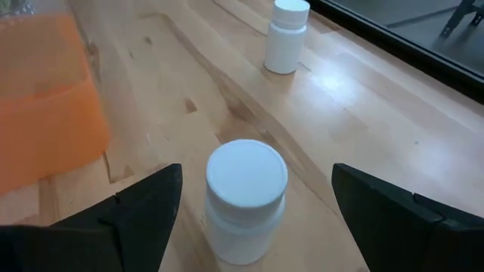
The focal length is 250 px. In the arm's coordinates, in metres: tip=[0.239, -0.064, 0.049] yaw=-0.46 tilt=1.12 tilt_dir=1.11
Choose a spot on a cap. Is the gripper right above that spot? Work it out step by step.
Cap: at (290, 13)
Where the gripper would land: (264, 177)
Error right in the image ≈ 0.036 m
Error up in the image ≈ 0.183 m
Image right, in the arm's axes = (cos(yaw), sin(yaw)) = (cos(-0.46), sin(-0.46)) = (0.896, -0.444)
Image up, in the arm's axes = (-sin(yaw), cos(yaw)) = (0.444, 0.896)
Move = error right · image right + error up · image up = 0.036 · (0.896, -0.444) + 0.183 · (0.444, 0.896) = (0.114, 0.148) m
Target = tip + move = (0.239, -0.064) + (0.114, 0.148) = (0.353, 0.084) m
Length of the move = √(0.114² + 0.148²) = 0.187 m
Lined up (within 0.02 m)? 0.187 ≥ 0.02, so no
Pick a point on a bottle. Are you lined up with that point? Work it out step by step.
Bottle: at (284, 41)
Where the gripper would land: (264, 177)
Error right in the image ≈ 0.036 m
Error up in the image ≈ 0.183 m
Image right, in the arm's axes = (cos(yaw), sin(yaw)) = (cos(-0.46), sin(-0.46)) = (0.896, -0.444)
Image up, in the arm's axes = (-sin(yaw), cos(yaw)) = (0.444, 0.896)
Move = error right · image right + error up · image up = 0.036 · (0.896, -0.444) + 0.183 · (0.444, 0.896) = (0.114, 0.148) m
Target = tip + move = (0.239, -0.064) + (0.114, 0.148) = (0.353, 0.084) m
Length of the move = √(0.114² + 0.148²) = 0.187 m
Lined up (within 0.02 m)? 0.187 ≥ 0.02, so no
